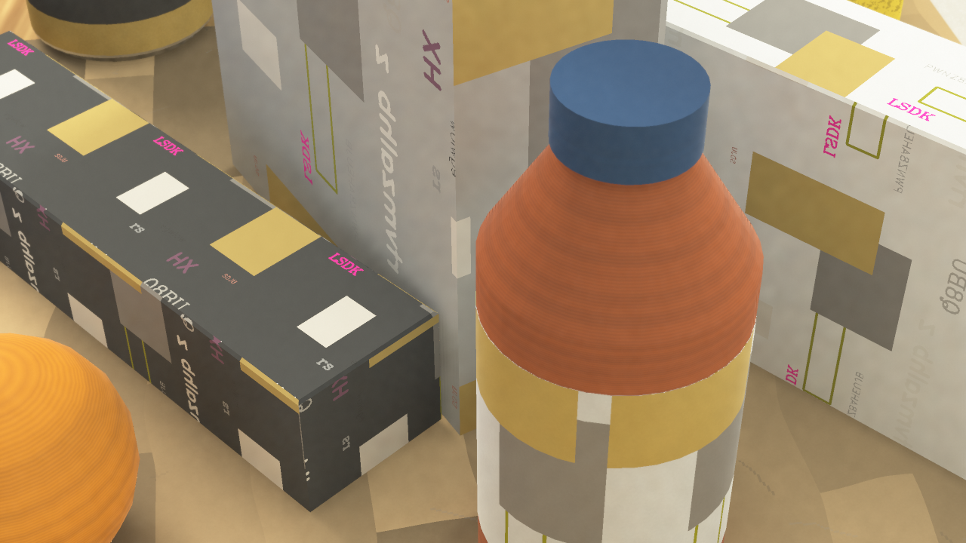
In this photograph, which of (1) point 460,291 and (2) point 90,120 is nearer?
(1) point 460,291

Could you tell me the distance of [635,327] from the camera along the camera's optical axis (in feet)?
0.970

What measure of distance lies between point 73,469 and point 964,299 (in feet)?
0.674

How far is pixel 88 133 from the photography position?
44.5 centimetres

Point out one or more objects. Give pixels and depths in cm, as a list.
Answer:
- box (208, 286): 39.3 cm

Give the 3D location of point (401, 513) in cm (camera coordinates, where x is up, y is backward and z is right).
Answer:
(-6.0, -38.5, -2.0)

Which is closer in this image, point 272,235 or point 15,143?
point 272,235

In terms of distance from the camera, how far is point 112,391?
0.359 metres

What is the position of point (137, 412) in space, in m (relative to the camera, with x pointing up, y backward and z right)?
(-0.037, -0.412, -0.091)

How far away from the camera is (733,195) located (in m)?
0.399

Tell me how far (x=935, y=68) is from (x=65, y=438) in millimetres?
217

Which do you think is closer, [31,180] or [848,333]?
[848,333]

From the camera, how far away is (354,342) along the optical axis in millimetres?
376

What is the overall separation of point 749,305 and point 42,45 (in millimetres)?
334

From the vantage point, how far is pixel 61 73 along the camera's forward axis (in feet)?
1.539

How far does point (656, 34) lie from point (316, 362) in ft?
0.363

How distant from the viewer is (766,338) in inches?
16.41

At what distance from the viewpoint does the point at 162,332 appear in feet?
1.306
